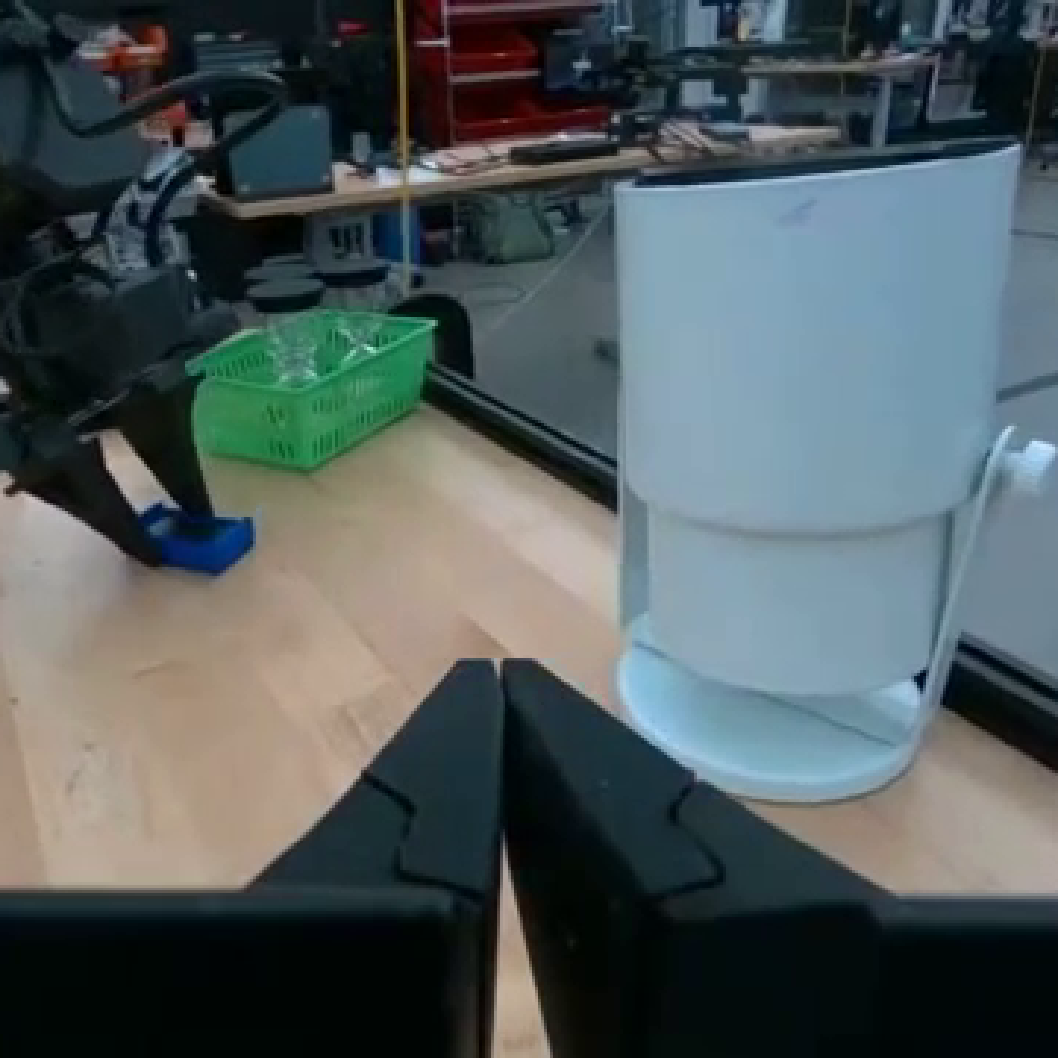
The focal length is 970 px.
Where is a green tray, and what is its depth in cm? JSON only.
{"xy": [268, 424], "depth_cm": 56.7}
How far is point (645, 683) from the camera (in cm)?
35.2
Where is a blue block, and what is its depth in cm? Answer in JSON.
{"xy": [204, 545], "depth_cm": 47.0}
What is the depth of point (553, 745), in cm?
8.1
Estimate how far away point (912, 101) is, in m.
4.965
